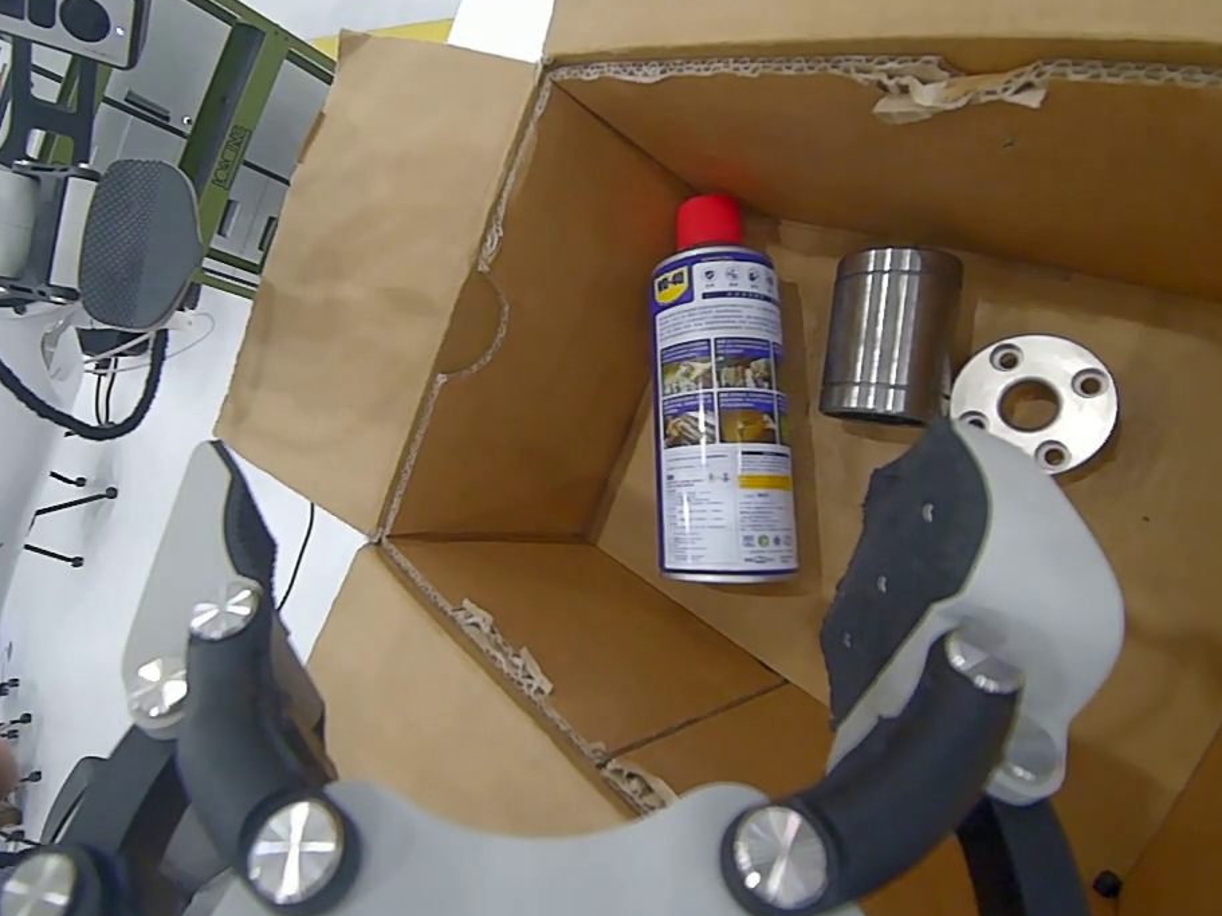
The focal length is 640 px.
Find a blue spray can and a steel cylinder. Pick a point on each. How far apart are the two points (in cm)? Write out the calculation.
Blue spray can: at (726, 412), depth ≈ 28.9 cm
Steel cylinder: at (891, 333), depth ≈ 26.3 cm
Difference in the image plane ≈ 7.3 cm
Depth difference = 28.9 − 26.3 = 2.6 cm
Distance = √(difference in the image plane² + depth difference²) = √(7.3² + 2.6²) = 7.7 cm
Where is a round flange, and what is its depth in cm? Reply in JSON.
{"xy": [1037, 398], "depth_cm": 25.7}
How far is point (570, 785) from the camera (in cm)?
20.7
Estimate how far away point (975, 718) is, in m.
0.064
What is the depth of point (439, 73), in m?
0.298
